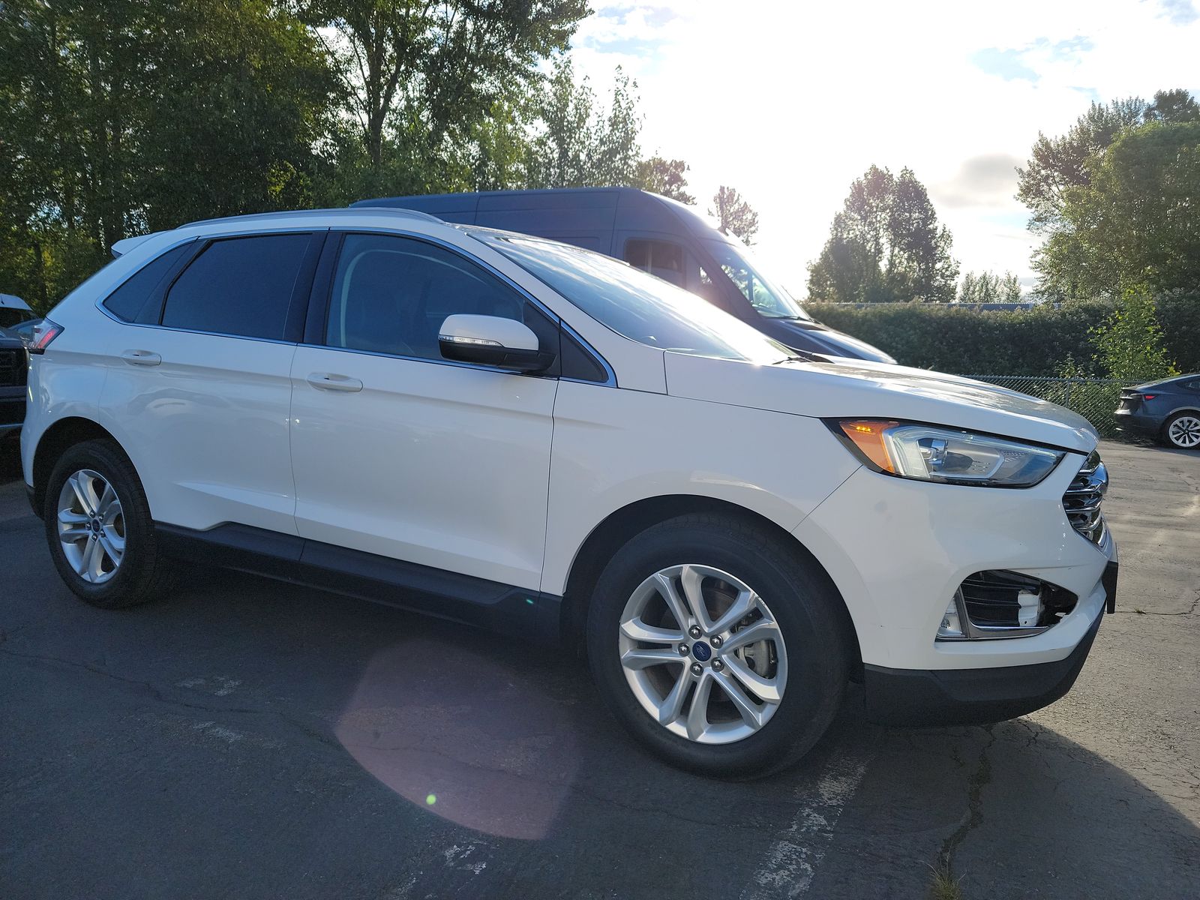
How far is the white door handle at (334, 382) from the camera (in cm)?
285.3
